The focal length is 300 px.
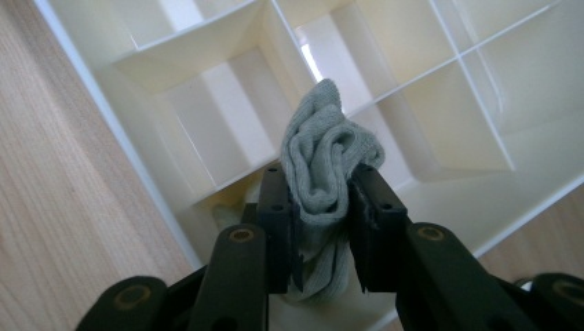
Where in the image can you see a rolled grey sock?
(324, 157)

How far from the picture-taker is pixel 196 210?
0.158m

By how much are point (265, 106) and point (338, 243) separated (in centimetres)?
9.4

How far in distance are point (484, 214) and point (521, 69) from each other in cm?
10.6

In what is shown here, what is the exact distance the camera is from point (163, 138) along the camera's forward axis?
0.509ft

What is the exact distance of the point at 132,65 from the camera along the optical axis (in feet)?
0.389

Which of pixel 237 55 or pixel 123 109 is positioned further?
pixel 237 55

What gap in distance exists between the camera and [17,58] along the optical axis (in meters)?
0.144

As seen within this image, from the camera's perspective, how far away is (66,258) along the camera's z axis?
0.146 meters

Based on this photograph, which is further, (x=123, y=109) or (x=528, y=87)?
(x=528, y=87)

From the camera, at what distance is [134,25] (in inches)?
6.00

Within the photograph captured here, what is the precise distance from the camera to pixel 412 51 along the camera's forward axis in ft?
0.512

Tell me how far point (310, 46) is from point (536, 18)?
4.57 inches

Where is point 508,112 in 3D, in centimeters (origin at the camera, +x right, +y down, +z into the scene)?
(13.4, -3.3, 18.3)

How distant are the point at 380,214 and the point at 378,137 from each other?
110mm

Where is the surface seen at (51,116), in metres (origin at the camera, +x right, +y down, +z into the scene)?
(-0.118, -0.024, 0.146)

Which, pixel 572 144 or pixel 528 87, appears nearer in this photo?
pixel 572 144

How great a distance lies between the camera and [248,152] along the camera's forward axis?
16.1 centimetres
